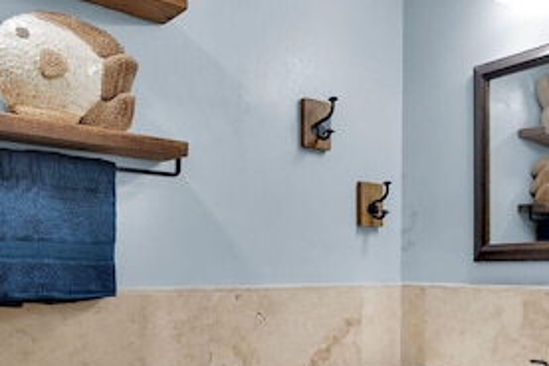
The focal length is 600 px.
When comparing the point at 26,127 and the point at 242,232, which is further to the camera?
the point at 242,232

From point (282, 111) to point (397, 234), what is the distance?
2.18 ft

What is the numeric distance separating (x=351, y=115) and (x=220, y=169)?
593mm

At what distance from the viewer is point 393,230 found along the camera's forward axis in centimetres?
226

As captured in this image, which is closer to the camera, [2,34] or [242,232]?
[2,34]

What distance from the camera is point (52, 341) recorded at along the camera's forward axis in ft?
4.85

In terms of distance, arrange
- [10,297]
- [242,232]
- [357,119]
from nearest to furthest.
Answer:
[10,297] < [242,232] < [357,119]

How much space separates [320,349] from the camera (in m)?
1.96

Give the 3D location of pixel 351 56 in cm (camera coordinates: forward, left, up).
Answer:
(222, -28, 44)

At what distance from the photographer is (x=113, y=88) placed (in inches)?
61.7

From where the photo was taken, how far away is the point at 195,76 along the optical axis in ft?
5.97

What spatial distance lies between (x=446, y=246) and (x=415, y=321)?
1.01 ft

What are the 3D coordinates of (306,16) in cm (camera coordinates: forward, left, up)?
(212, -12, 54)

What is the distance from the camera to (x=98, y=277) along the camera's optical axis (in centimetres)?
145

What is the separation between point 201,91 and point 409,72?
2.96 ft

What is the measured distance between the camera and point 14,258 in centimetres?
133

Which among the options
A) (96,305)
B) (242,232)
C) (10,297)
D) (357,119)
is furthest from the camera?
(357,119)

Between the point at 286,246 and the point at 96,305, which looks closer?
the point at 96,305

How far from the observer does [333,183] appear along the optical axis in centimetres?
210

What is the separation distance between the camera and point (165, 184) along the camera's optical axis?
5.64 ft

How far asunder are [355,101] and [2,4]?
1135 millimetres

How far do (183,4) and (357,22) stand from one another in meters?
0.81

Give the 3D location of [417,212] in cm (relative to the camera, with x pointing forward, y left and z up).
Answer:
(224, -54, -11)
